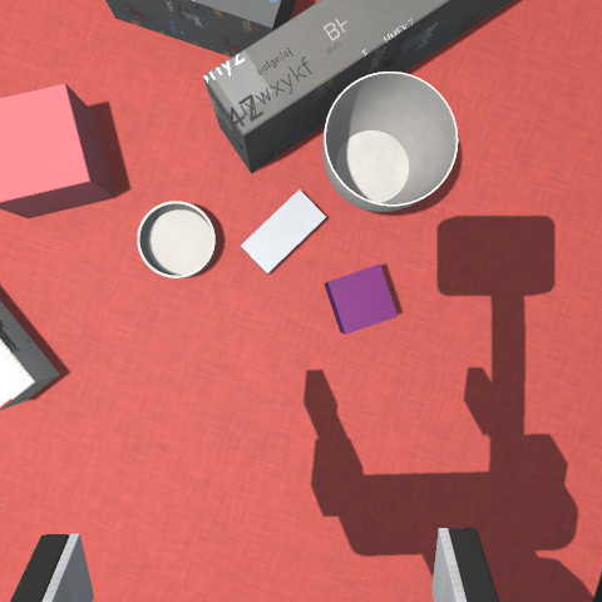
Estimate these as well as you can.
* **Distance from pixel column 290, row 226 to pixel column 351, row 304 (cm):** 6.0 cm
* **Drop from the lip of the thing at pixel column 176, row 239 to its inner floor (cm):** 1.6 cm
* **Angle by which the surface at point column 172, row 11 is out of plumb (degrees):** 0 degrees
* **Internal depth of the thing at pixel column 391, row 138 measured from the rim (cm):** 6.6 cm
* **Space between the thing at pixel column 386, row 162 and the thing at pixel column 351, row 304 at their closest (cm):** 2.9 cm
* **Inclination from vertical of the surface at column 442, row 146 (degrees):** 5 degrees
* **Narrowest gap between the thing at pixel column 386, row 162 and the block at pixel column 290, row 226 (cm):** 1.6 cm
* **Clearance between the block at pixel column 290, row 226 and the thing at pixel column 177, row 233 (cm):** 1.4 cm
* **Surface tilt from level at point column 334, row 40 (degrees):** 0 degrees
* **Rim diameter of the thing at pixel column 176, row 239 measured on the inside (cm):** 4.1 cm
